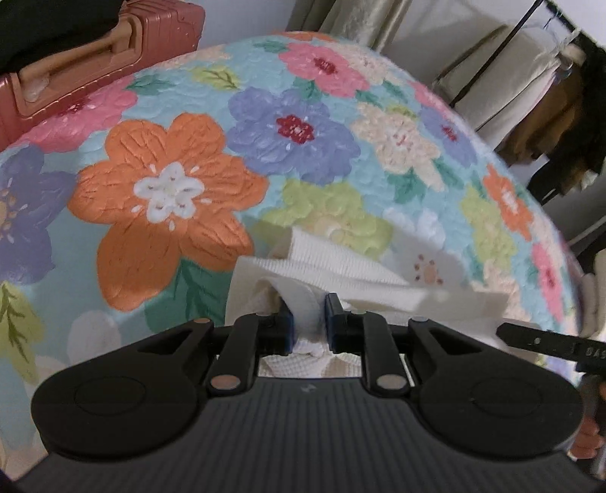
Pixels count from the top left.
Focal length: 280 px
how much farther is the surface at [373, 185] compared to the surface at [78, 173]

It's 130 mm deeper.

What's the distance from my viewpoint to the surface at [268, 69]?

Estimated at 338 mm.

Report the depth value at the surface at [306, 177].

About 268 mm from the camera.

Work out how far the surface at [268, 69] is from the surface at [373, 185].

It comes to 218 mm.

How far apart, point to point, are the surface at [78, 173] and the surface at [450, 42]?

Around 1307 mm.

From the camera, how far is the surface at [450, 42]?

The surface at [450, 42] sits about 867 mm away.

